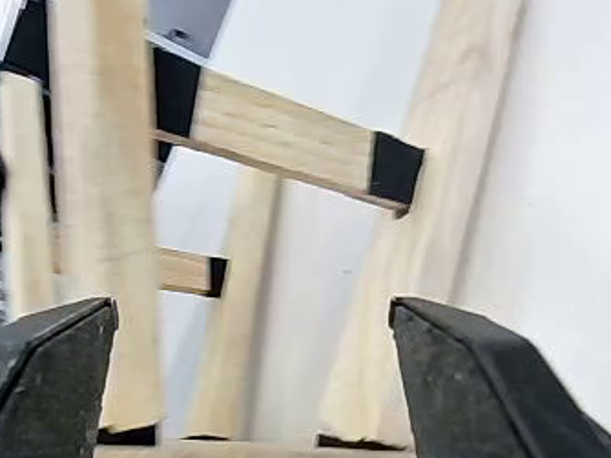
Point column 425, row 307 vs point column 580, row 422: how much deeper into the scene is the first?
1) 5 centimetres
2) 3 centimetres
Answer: 2
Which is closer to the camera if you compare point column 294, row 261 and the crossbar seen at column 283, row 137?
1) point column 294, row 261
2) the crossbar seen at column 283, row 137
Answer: 2
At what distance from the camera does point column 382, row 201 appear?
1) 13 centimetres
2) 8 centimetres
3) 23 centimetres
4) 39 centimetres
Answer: 3
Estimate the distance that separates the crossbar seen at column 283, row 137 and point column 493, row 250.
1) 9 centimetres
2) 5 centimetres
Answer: 1
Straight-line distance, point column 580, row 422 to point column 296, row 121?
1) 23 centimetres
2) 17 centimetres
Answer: 2
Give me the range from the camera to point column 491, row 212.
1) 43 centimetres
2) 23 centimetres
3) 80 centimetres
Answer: 2
